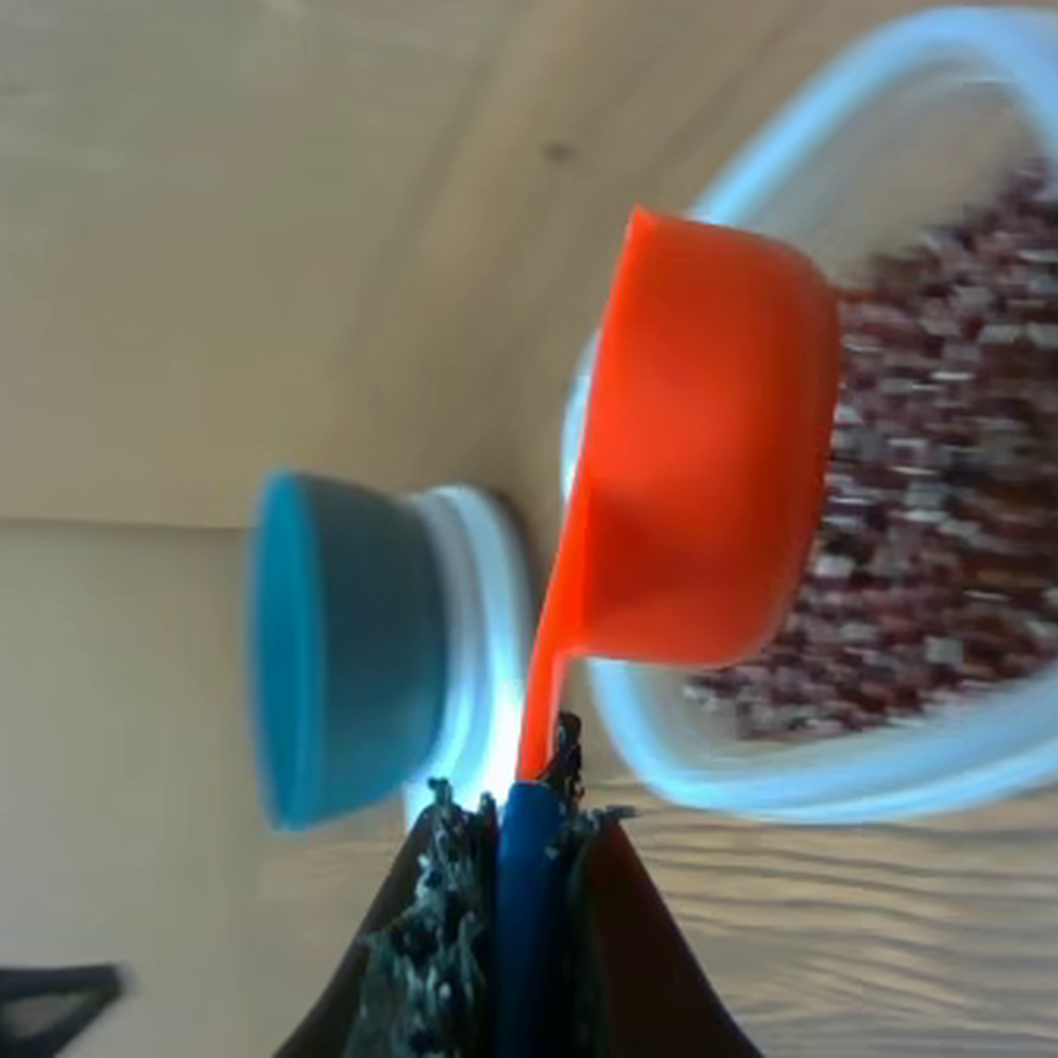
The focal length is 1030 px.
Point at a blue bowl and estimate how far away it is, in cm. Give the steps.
Pixel: (345, 570)
Edges: (348, 484), (348, 810)
Span in pixels = 810 - 484 = 326 px
Physical span ≈ 13.9 cm
Depth = focal length × physical span / span in pixels = 1030 × 13.9 / 326 = 43.9 cm
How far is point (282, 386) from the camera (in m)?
0.89
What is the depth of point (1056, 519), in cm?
18.9
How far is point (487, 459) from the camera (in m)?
0.53
